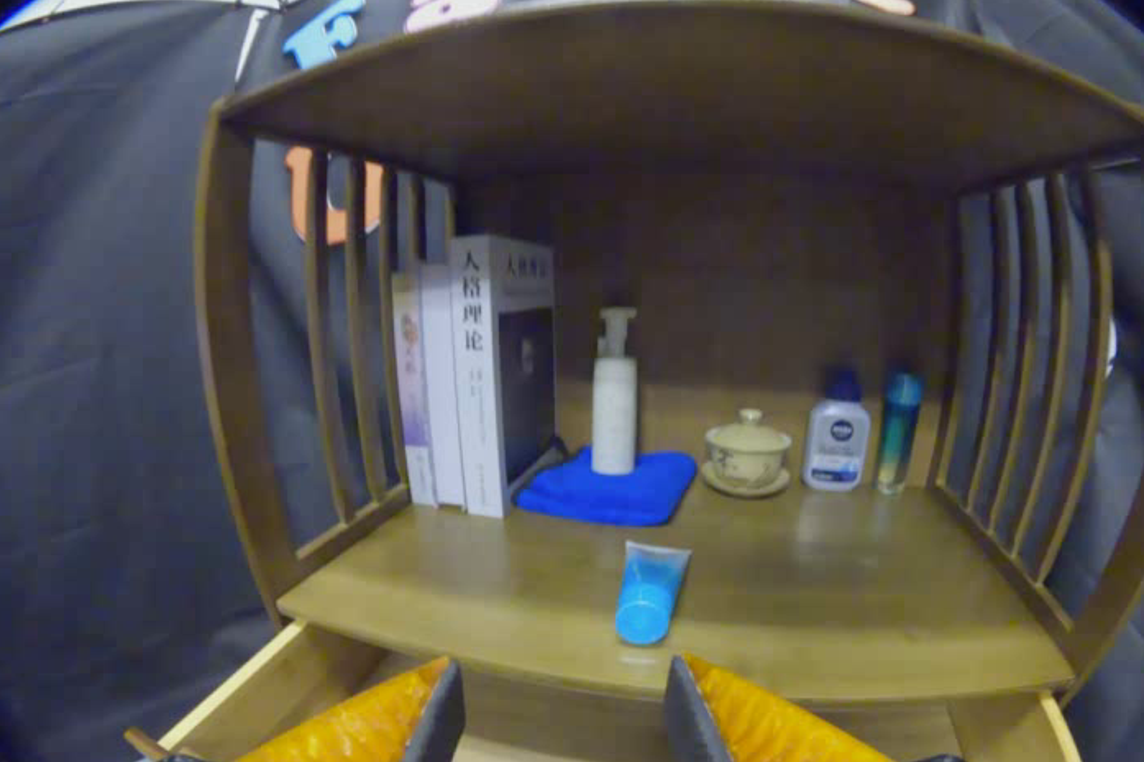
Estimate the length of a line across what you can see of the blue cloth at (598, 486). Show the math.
Actual size ≈ 14.5 cm
Edges: (524, 484), (685, 490)
Size in pixels = √((685 − 524)² + (490 − 484)²) = 161 px
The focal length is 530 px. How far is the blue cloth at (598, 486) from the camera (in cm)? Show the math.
Distance from the camera = focal length × actual size / size in pixels = 530 × 14.5 / 161 = 47.7 cm
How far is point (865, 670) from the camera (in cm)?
23.4
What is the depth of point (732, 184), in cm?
44.5
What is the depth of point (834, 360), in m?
0.479
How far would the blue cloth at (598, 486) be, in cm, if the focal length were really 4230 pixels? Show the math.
Distance from the camera = focal length × actual size / size in pixels = 4230 × 14.5 / 161 = 381.0 cm
